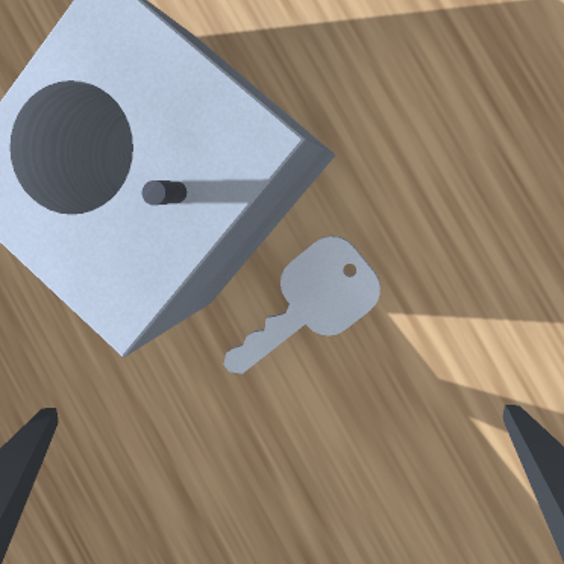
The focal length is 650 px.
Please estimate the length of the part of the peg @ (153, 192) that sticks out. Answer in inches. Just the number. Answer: 0.5
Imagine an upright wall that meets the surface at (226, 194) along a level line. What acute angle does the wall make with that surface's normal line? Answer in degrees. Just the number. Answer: 0
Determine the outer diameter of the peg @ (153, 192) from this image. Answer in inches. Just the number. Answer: 0.2
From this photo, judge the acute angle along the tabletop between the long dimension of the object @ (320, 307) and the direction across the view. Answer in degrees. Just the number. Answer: 40
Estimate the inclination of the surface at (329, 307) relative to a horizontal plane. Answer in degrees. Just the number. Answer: 0
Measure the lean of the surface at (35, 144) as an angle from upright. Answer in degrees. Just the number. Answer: 0
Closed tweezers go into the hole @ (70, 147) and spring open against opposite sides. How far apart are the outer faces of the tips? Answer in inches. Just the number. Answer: 1.1
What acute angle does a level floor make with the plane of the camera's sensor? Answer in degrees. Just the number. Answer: 13
